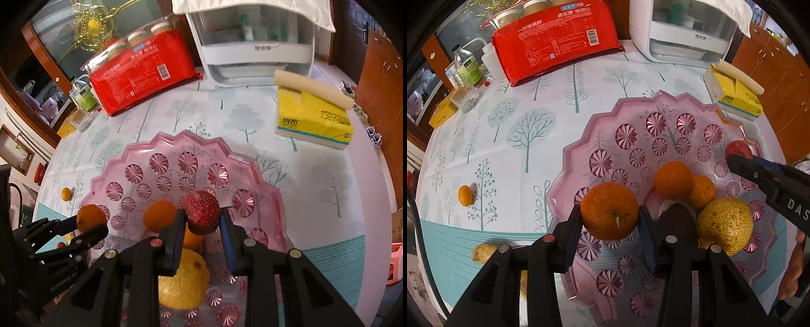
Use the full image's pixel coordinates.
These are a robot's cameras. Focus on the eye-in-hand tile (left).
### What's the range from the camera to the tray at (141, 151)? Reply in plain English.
The tray at (141, 151) lies at roughly 201 mm from the camera.

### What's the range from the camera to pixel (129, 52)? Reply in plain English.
Pixel (129, 52) lies at roughly 267 mm from the camera.

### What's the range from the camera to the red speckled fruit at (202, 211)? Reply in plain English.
The red speckled fruit at (202, 211) lies at roughly 105 mm from the camera.

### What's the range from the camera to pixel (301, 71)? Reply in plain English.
Pixel (301, 71) lies at roughly 232 mm from the camera.

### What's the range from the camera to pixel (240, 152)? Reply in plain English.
Pixel (240, 152) lies at roughly 231 mm from the camera.

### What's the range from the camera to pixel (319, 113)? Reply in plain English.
Pixel (319, 113) lies at roughly 163 mm from the camera.

